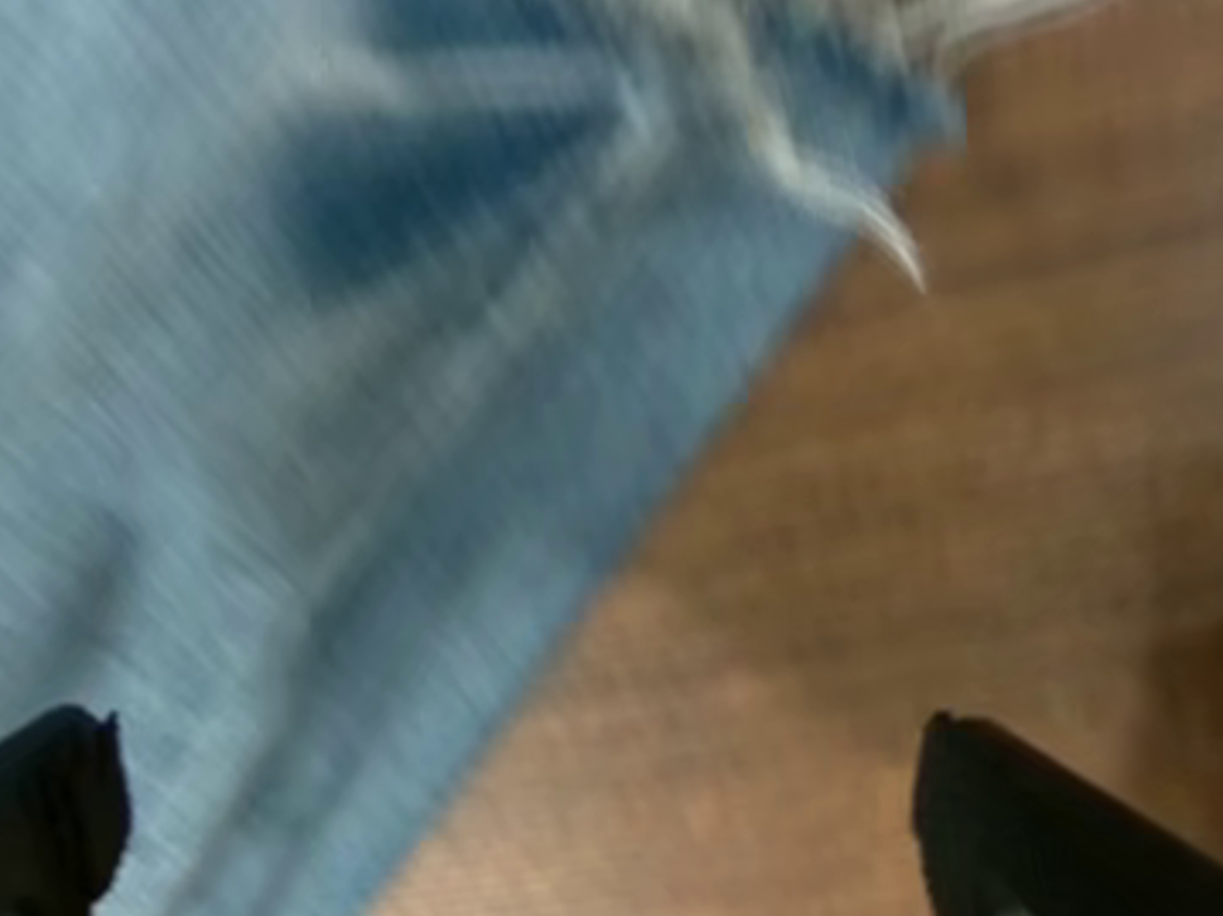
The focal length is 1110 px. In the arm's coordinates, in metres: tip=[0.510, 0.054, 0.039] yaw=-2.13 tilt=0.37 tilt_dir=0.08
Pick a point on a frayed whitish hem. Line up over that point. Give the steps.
Frayed whitish hem: at (736, 22)
Where the gripper would land: (606, 580)
Gap right in the image ≈ 0.015 m
Gap up in the image ≈ 0.068 m
Image right, in the arm's axes = (cos(yaw), sin(yaw)) = (cos(-2.13), sin(-2.13)) = (-0.531, -0.848)
Image up, in the arm's axes = (-sin(yaw), cos(yaw)) = (0.848, -0.531)
Move = gap right × image right + gap up × image up = 0.015 × (-0.531, -0.848) + 0.068 × (0.848, -0.531) = (0.050, -0.049) m
Goal = tip + move = (0.510, 0.054) + (0.050, -0.049) = (0.560, 0.005) m
Length of the move = √(0.050² + (-0.049)²) = 0.070 m
Lined up before the move (within 0.02 m)? 0.070 ≥ 0.02, so no
